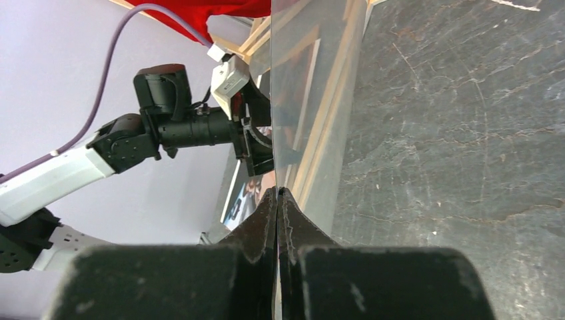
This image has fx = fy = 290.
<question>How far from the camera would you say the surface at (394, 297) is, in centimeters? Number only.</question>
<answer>3.0</answer>
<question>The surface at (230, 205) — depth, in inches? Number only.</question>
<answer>28.5</answer>
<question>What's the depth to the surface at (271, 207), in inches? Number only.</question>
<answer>4.4</answer>
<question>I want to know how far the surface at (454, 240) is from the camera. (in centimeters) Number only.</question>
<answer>21.9</answer>
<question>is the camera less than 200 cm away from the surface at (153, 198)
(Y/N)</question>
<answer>Y</answer>
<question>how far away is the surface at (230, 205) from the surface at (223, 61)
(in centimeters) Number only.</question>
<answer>42.5</answer>
